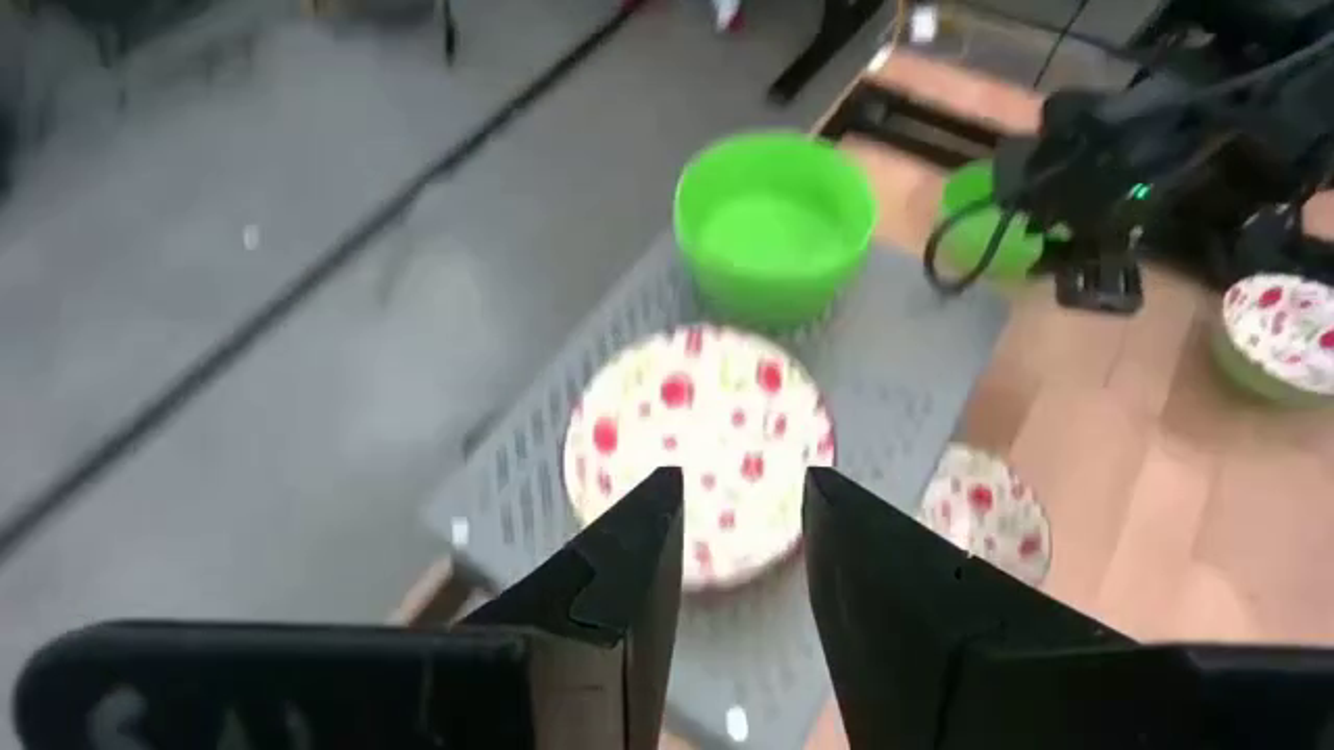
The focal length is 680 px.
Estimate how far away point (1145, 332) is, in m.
0.61
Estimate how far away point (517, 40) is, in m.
2.35
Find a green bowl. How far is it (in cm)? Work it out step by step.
Position in the image: (776, 201)
Opposite edges: (775, 134), (775, 328)
Size in pixels = 328 - 134 = 194 px
Actual size ≈ 12.9 cm
Depth = focal length × actual size / size in pixels = 680 × 12.9 / 194 = 45.2 cm
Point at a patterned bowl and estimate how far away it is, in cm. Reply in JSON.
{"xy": [1276, 330], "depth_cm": 58.6}
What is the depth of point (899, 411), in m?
0.40
